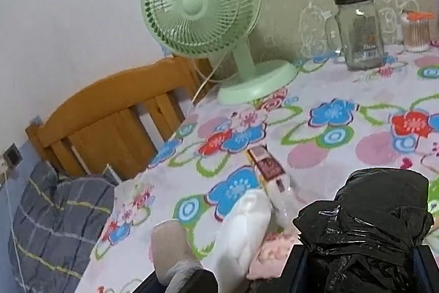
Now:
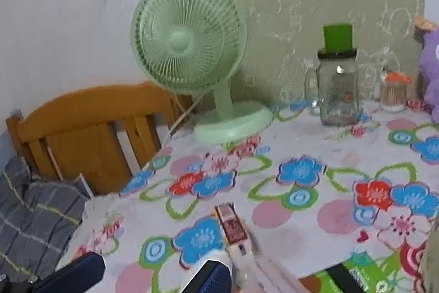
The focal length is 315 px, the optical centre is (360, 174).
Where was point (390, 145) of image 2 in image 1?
[420, 79]
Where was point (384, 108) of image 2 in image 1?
[409, 49]
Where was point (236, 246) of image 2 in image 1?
[273, 182]
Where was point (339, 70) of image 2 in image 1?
[359, 13]
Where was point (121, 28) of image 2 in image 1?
[130, 13]
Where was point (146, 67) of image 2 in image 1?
[160, 38]
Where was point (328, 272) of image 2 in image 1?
hidden
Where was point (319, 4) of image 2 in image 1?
out of view
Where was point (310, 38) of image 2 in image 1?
out of view
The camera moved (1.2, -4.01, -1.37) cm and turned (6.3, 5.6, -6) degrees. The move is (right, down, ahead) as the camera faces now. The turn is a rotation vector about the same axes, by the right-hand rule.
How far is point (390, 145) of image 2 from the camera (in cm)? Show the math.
In image 1: (420, 79)
Lens distortion: too large to triangulate
Depth ~ 51.8 cm
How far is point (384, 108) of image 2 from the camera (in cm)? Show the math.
In image 1: (409, 49)
Lens distortion: too large to triangulate
Depth ~ 64.3 cm
